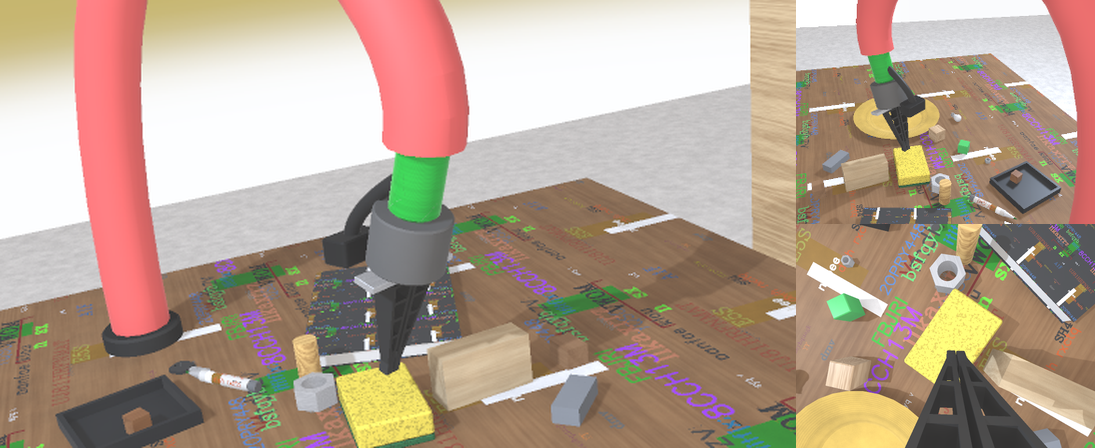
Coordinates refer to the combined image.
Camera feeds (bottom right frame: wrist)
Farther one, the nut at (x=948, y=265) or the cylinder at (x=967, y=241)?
the nut

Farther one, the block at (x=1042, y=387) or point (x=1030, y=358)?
point (x=1030, y=358)

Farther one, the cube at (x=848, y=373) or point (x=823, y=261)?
point (x=823, y=261)

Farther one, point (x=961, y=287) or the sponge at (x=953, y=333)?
point (x=961, y=287)

